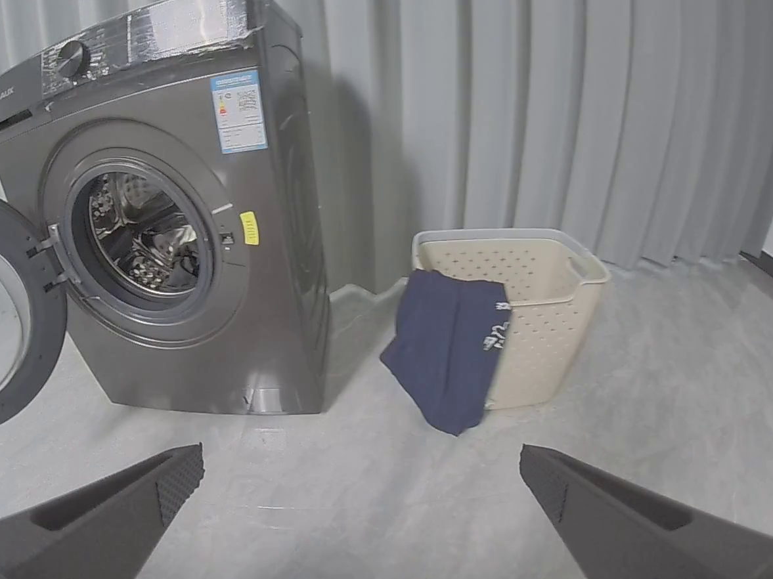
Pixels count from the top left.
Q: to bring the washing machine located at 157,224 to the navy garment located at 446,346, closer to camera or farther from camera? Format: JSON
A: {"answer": "closer"}
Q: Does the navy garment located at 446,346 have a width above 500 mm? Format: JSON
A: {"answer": false}
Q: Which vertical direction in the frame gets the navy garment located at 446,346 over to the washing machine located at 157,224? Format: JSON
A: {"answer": "up"}
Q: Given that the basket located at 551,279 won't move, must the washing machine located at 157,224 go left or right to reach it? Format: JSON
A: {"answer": "right"}
